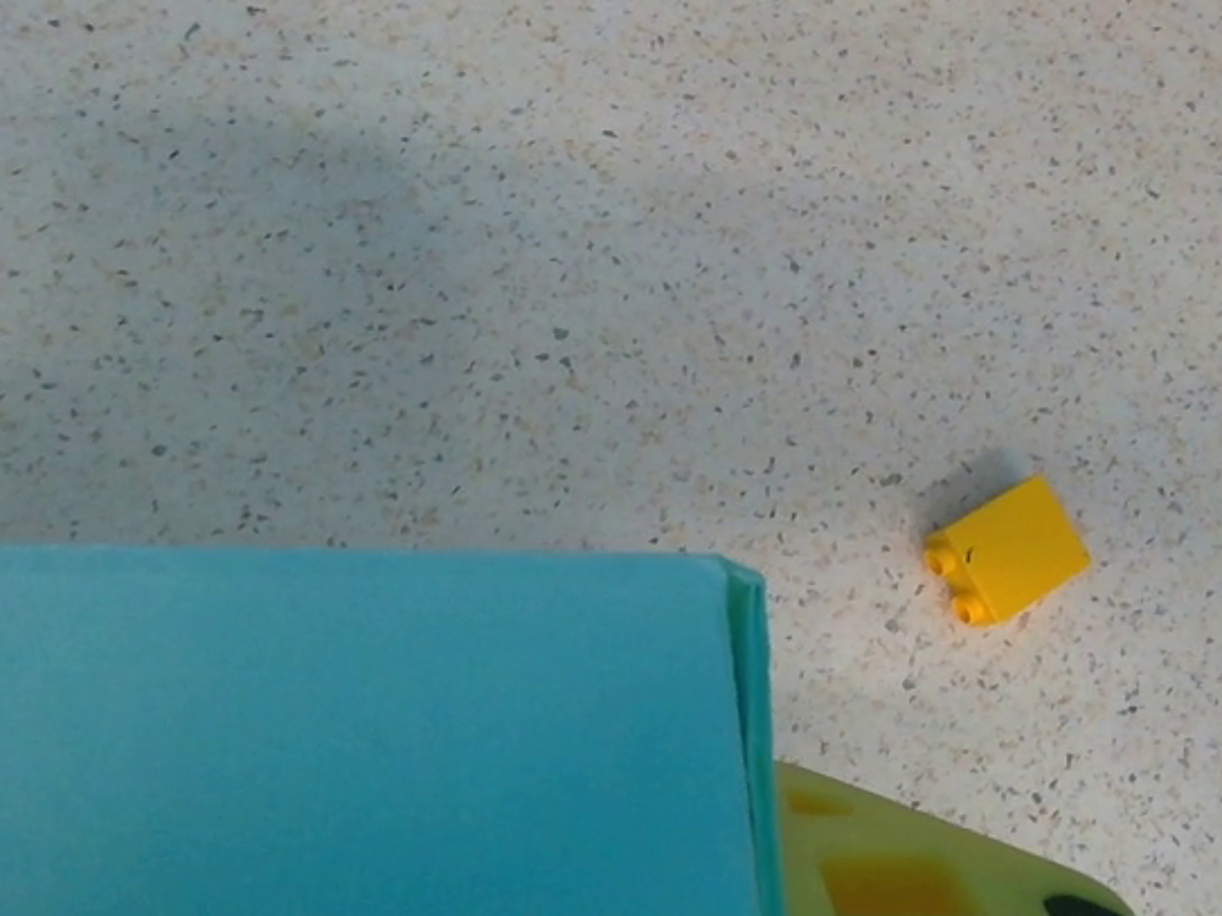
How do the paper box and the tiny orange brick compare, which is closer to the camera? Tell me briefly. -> I'd say the paper box.
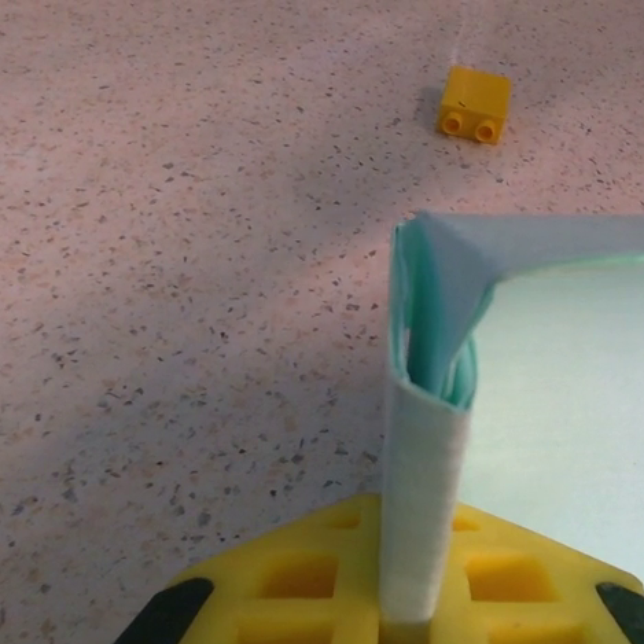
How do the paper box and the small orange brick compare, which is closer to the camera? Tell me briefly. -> I'd say the paper box.
